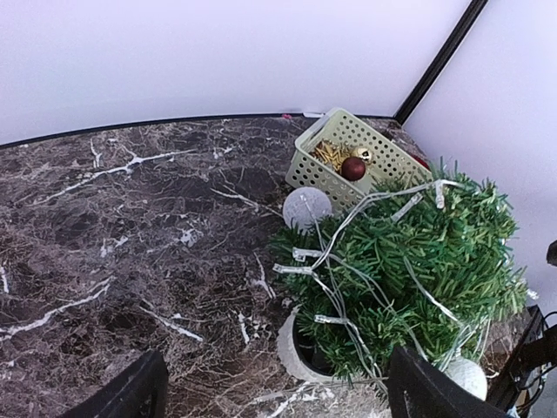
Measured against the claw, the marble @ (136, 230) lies left.
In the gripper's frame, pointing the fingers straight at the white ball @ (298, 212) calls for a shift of 2.3 cm right and 3.2 cm down.
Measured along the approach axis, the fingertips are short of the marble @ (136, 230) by 26.9 cm.
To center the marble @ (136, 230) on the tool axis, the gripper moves 18.7 cm left and 9.0 cm down.
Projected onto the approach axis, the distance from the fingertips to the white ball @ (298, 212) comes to 19.9 cm.
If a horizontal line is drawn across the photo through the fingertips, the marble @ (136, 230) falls above it.
